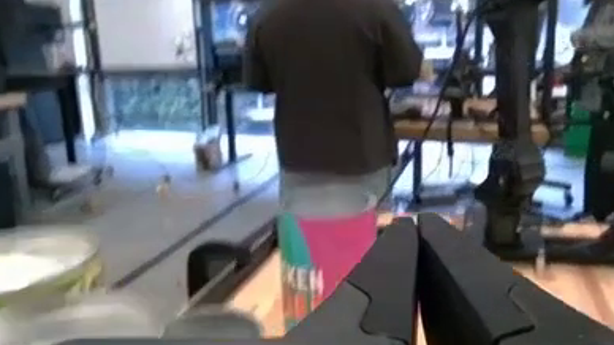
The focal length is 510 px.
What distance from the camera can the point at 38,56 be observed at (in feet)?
13.319

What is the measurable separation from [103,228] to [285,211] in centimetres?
328.5

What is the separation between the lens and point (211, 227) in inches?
129.90

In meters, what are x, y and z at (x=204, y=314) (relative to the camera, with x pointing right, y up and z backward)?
(-0.056, -0.079, -0.300)

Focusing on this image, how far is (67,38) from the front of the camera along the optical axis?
4.203 metres

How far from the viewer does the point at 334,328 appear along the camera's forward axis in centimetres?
6.1

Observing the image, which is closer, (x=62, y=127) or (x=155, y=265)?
(x=155, y=265)

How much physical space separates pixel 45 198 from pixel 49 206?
112mm

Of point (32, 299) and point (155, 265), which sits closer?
point (32, 299)

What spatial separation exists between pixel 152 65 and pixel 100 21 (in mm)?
669

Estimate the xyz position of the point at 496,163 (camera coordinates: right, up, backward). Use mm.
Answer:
(282, 13, -737)

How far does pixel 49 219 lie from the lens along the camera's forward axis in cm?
354.5

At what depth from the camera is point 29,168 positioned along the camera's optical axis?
3.779 m

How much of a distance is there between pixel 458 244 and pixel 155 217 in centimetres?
357.6

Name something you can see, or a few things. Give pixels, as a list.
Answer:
- person (326, 72)

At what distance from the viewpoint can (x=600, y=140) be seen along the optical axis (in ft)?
6.698

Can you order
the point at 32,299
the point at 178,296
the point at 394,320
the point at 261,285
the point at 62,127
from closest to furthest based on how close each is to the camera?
the point at 394,320
the point at 32,299
the point at 261,285
the point at 178,296
the point at 62,127

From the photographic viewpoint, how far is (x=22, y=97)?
352.7cm
